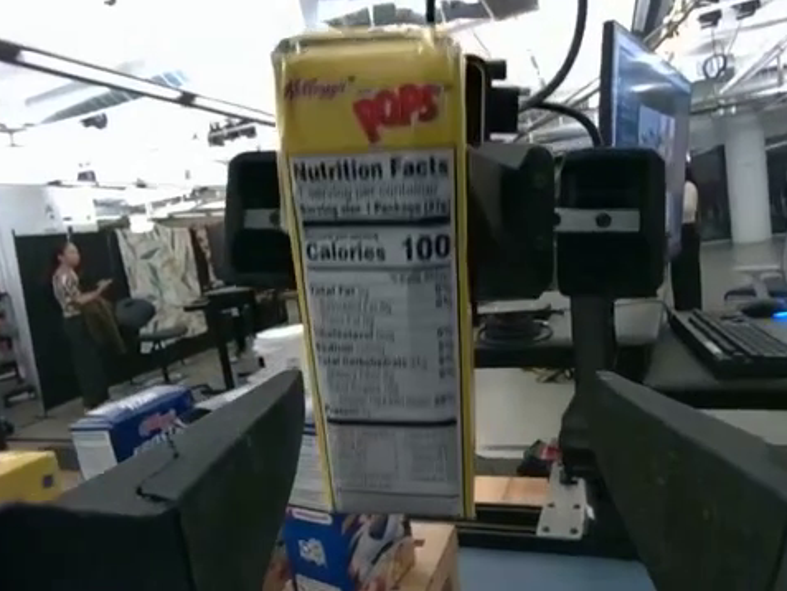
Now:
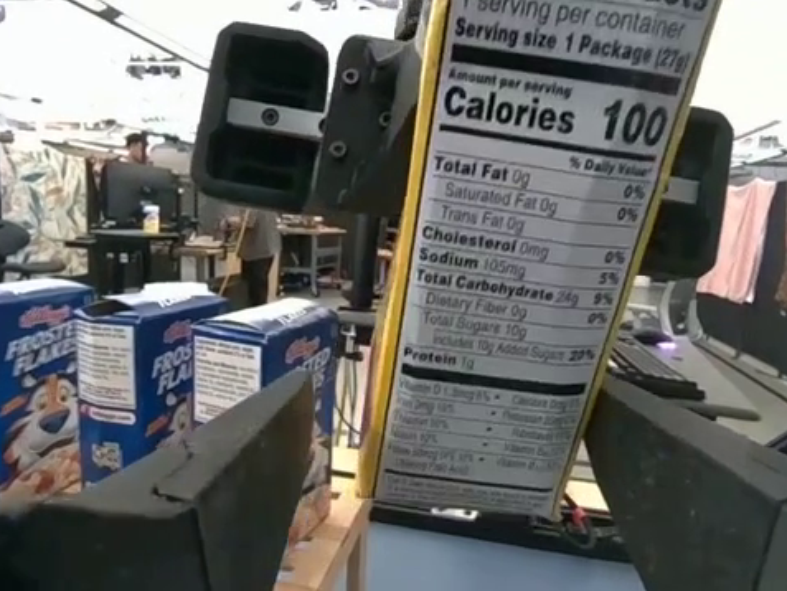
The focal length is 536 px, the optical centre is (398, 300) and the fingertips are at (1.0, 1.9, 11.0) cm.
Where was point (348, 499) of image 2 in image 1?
[435, 542]
